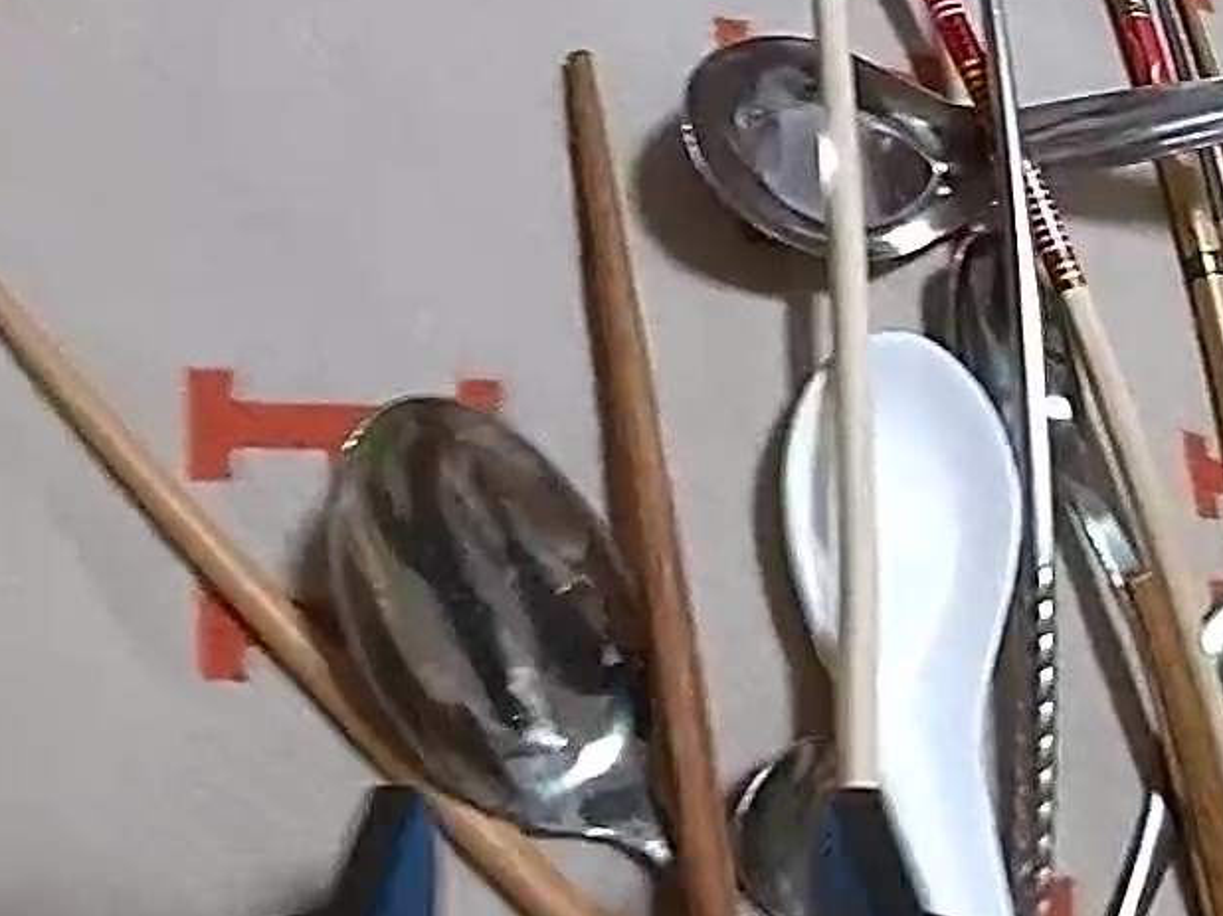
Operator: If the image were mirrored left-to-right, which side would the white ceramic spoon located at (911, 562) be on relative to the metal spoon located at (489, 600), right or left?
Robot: left
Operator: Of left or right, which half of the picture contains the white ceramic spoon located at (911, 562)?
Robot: right
